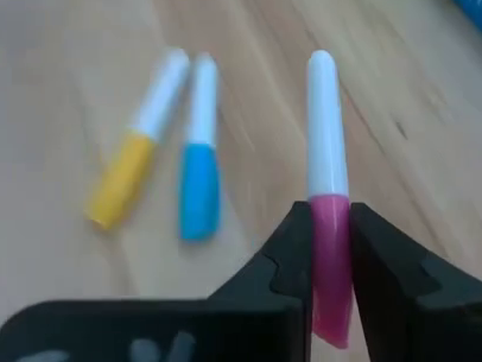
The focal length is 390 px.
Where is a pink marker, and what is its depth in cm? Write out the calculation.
Pixel: (328, 194)
Endpoints: (308, 200), (349, 198)
Size in the image = sqrt((349 - 308)^2 + (200 - 198)^2) = 41 px
Actual size: about 1.1 cm
Distance from the camera = focal length * actual size / size in the image = 390 * 1.1 / 41 = 10.5 cm
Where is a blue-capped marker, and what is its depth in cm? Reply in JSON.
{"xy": [201, 194], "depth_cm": 14.7}
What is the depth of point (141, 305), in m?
0.04
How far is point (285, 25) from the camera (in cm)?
21.7
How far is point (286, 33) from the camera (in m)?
0.21
